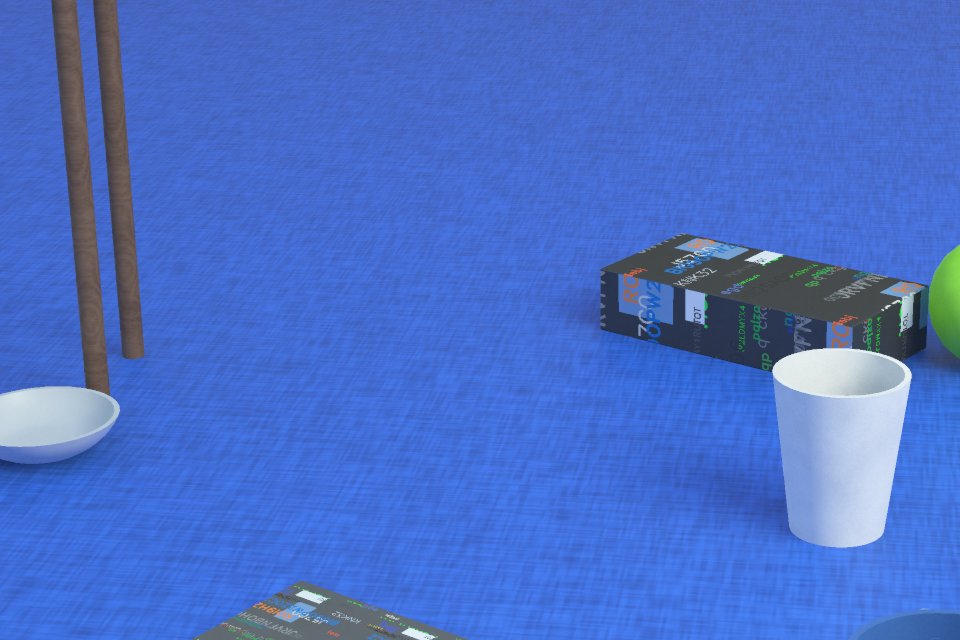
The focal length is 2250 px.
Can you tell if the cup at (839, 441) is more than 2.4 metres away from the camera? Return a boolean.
False
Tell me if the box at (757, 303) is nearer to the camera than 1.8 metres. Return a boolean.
True
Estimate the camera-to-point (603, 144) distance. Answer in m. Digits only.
1.81
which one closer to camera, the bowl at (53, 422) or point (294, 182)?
bowl at (53, 422)
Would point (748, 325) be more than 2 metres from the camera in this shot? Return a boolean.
False
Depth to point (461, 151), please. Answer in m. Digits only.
1.80
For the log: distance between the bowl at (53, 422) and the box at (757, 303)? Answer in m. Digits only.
0.41
